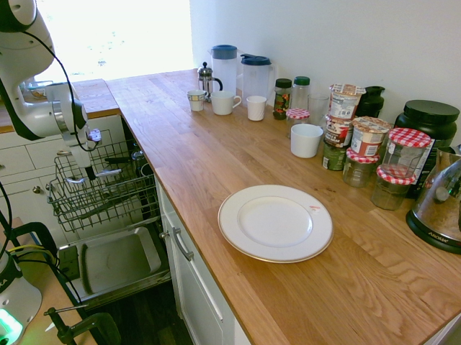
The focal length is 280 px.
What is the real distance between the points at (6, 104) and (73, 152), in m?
0.220
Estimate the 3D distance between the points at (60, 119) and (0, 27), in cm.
34.4
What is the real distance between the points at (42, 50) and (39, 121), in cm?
22.6
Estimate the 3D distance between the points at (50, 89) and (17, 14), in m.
0.401
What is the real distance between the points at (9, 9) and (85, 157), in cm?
51.1
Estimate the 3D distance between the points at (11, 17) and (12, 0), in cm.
2.6
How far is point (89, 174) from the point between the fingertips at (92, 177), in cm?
2.6
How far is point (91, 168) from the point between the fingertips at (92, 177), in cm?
4.9
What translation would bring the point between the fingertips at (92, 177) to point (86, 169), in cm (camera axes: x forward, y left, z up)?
-4.2, 0.0, 2.9
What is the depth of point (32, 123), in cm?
76.6
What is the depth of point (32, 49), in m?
0.602
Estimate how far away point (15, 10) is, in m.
0.461
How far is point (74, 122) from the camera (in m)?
0.803
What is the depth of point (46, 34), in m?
0.625
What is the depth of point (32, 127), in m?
0.771
